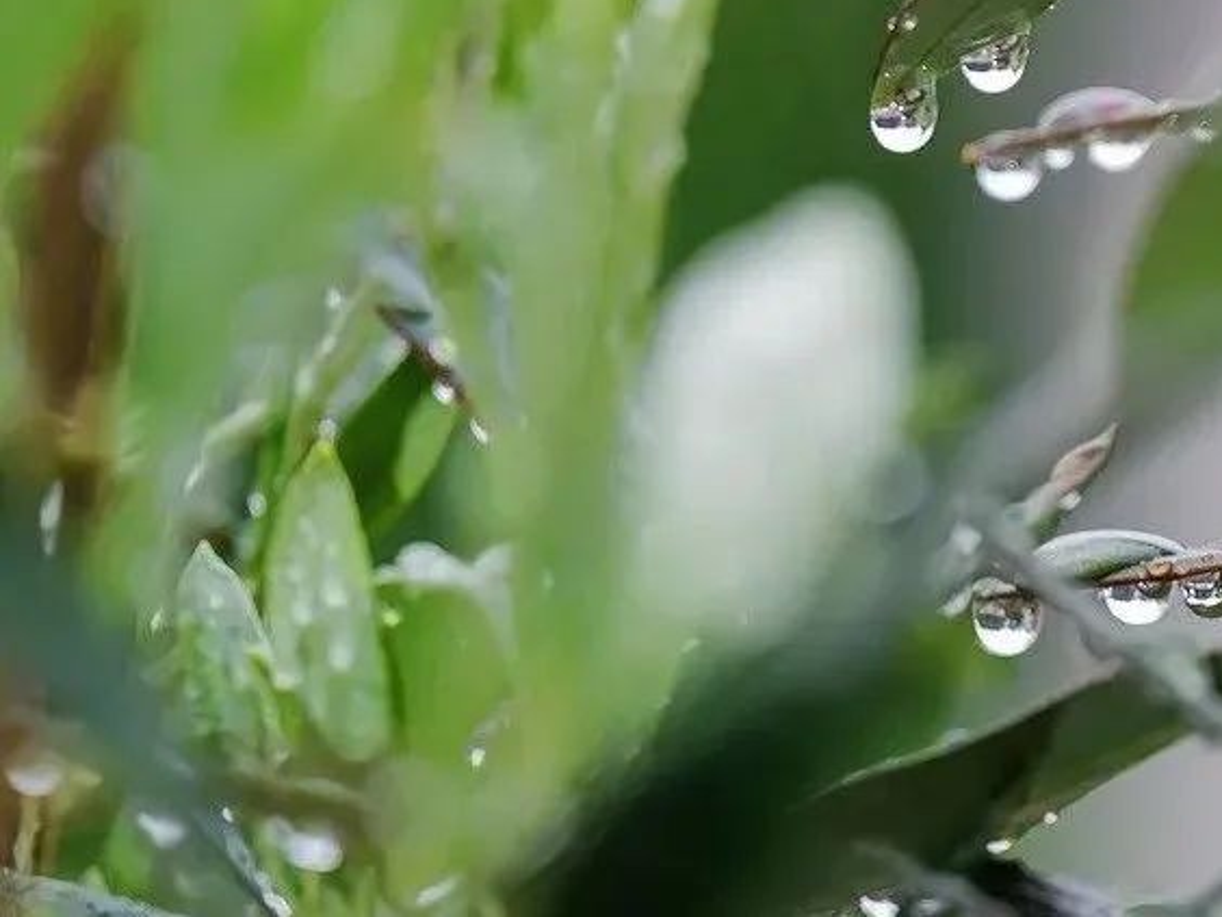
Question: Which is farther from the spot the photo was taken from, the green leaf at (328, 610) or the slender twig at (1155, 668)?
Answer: The green leaf.

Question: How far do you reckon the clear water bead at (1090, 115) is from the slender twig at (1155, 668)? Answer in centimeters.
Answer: 4.7 centimeters.

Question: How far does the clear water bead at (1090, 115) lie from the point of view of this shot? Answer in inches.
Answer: 7.9 inches.

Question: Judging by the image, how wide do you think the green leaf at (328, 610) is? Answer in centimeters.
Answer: 0.6 centimeters.

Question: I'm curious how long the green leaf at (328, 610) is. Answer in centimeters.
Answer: 1.8 centimeters.

